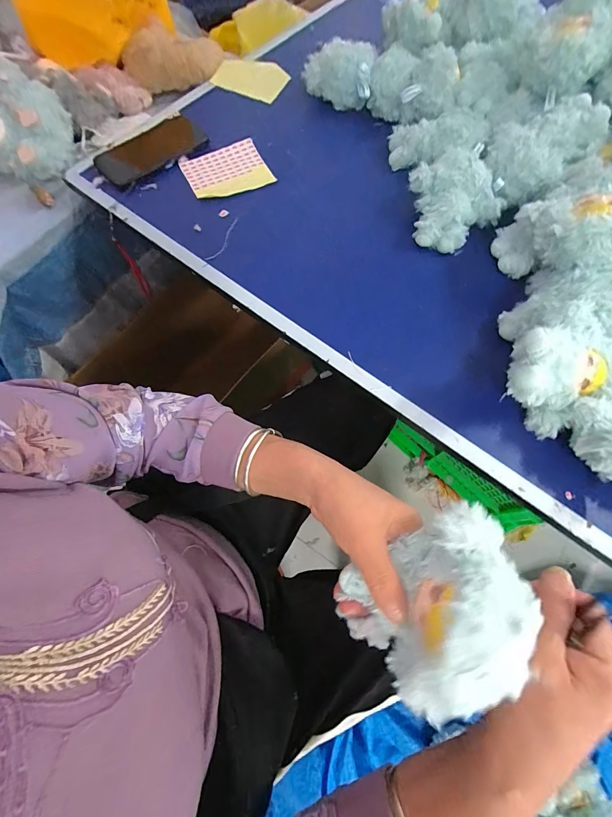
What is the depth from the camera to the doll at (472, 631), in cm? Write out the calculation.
Edges: (400, 537), (499, 704)
True size across the line of sight ~ 12.8 cm
Size in pixels = sqrt((499 - 400)**2 + (704 - 537)**2) = 194 px
Focal length ~ 340 px
Depth = focal length * true size / size in pixels = 340 * 12.8 / 194 = 22.4 cm
